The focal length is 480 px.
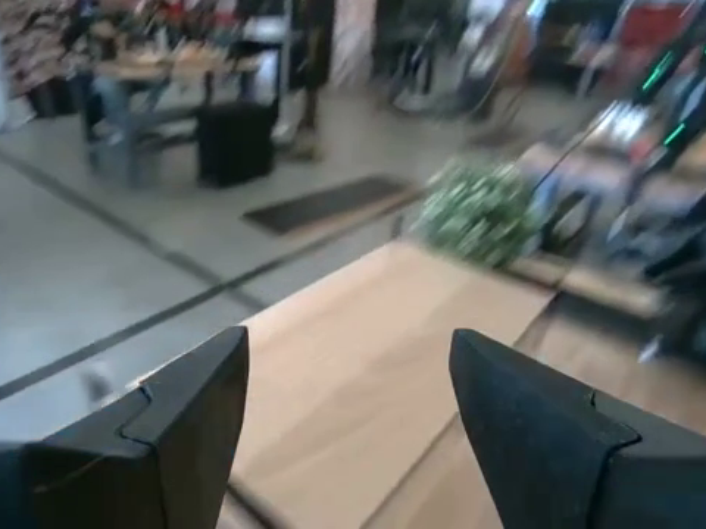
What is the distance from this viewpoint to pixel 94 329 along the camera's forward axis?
195.7 centimetres

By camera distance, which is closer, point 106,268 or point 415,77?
point 106,268

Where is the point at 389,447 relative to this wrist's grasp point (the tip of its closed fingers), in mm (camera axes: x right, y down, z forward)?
(22, 101, 206)

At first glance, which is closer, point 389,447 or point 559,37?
point 389,447

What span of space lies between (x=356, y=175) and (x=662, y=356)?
139.95 inches

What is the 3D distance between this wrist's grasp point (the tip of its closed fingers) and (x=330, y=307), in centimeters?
34.9

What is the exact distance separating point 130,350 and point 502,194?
1698 mm

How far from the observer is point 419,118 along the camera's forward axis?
601.8 centimetres

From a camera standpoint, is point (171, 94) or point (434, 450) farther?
point (171, 94)

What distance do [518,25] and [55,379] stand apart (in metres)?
5.617

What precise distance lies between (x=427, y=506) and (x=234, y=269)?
88.09 inches

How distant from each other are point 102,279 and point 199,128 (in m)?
1.591

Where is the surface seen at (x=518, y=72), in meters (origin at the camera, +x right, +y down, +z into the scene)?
(1.874, -2.187, 5.574)

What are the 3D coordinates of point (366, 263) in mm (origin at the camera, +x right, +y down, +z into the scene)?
(15, -1, 546)

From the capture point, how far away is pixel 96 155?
12.351 feet

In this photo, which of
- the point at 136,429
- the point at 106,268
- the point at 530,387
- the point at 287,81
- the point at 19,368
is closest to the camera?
the point at 136,429

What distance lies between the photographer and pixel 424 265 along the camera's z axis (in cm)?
55.3

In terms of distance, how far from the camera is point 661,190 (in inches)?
59.61

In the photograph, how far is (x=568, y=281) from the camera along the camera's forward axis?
845 mm

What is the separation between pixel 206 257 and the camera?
2652 millimetres

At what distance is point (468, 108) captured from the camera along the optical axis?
19.349 feet

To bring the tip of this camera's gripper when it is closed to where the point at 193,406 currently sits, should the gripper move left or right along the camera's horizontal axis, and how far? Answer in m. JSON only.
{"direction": "left", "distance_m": 0.025}

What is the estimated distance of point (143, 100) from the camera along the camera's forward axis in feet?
11.966

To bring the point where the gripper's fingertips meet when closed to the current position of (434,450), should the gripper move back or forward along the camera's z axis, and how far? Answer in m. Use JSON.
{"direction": "forward", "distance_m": 0.209}

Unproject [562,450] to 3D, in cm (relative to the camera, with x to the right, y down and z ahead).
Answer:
(3.0, 2.7, 7.0)

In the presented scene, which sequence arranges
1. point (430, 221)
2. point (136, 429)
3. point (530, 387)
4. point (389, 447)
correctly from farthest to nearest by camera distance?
point (430, 221)
point (389, 447)
point (530, 387)
point (136, 429)

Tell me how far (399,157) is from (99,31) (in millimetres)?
2710
